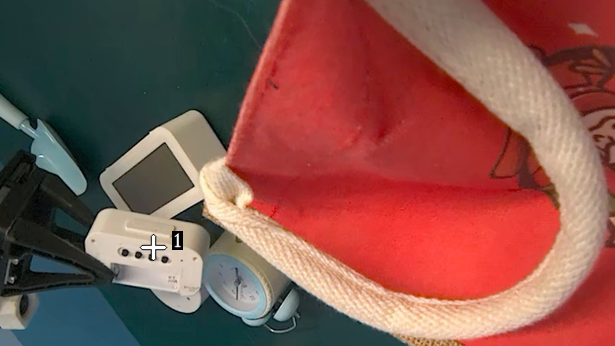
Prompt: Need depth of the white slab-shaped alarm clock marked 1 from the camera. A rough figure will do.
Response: About 15 in from the camera.

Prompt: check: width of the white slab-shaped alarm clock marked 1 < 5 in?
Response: Yes.

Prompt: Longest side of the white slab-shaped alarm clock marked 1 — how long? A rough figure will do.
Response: It measures roughly 4 in.

